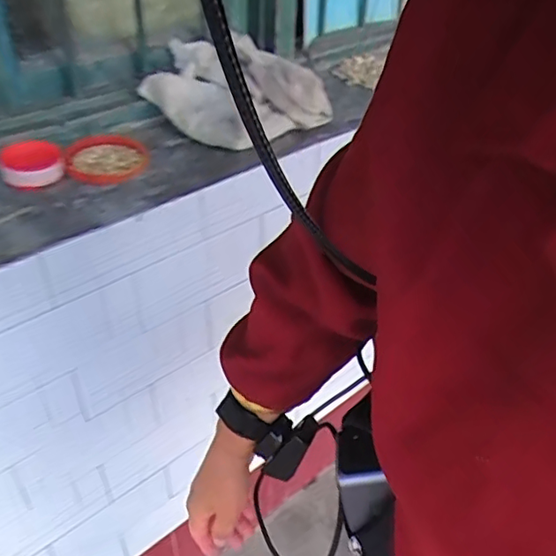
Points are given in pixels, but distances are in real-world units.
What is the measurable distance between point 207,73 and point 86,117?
187 mm

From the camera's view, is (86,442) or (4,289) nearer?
(4,289)

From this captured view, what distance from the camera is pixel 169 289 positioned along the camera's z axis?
739mm

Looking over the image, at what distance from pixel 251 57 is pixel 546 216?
736 millimetres

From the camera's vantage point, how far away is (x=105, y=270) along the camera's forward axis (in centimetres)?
65.1

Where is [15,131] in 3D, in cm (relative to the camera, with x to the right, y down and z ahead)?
(-31.7, -17.6, 69.2)

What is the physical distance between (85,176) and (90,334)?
18.8 centimetres

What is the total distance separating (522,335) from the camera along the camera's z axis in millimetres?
209

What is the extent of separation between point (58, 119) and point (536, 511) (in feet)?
2.28

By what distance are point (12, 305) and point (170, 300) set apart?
0.21 m

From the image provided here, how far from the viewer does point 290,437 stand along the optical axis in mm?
522

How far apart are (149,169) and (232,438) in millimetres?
347

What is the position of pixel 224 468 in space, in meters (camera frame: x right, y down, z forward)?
(-0.051, 0.182, 0.548)

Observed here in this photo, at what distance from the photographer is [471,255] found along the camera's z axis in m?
0.22

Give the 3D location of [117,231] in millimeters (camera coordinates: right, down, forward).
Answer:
(-177, -51, 632)

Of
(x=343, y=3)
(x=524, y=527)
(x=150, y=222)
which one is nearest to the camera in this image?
(x=524, y=527)

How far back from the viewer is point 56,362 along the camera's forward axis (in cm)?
66.8

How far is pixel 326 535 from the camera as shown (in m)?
1.31

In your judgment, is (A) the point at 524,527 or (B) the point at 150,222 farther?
(B) the point at 150,222

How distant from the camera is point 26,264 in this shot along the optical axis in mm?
572

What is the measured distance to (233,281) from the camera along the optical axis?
0.81 metres

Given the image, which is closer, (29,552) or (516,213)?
(516,213)

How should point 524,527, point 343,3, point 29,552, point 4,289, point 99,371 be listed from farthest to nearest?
point 343,3 → point 29,552 → point 99,371 → point 4,289 → point 524,527
